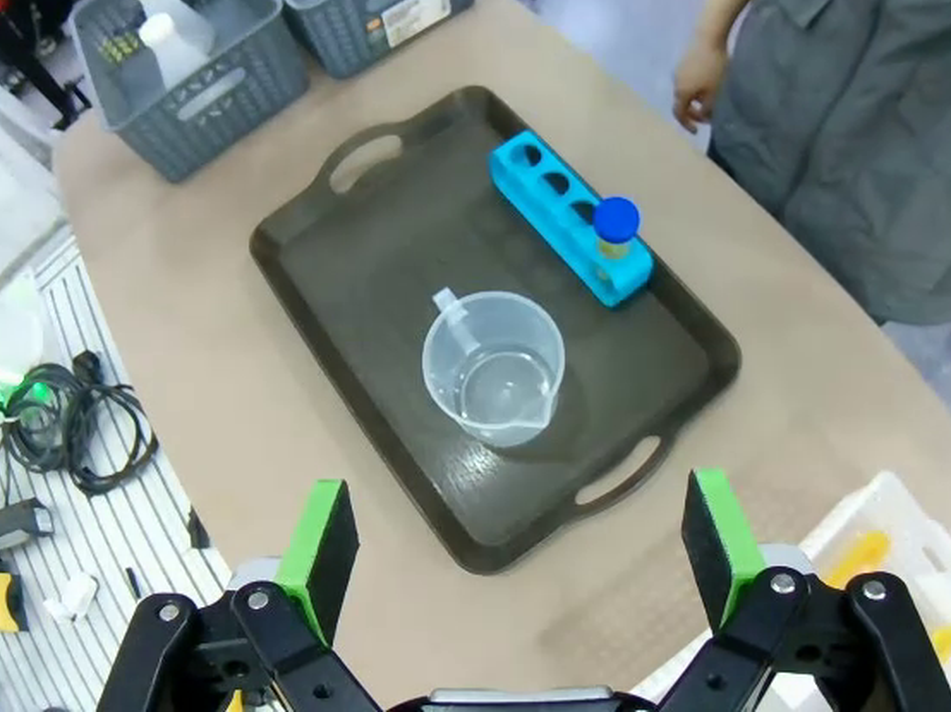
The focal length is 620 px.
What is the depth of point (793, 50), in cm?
50.4
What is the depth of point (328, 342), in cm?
54.4
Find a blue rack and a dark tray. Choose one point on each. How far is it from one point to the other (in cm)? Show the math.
Blue rack: pixel (550, 196), depth: about 54.0 cm
Dark tray: pixel (356, 261), depth: about 57.4 cm
Gap in the image plane: about 18.8 cm
Depth gap = 57.4 - 54.0 = 3.4 cm
Straight-line distance = sqrt(gap in the image plane^2 + depth gap^2) = sqrt(18.8^2 + 3.4^2) = 19.1 cm
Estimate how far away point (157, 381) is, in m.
0.550
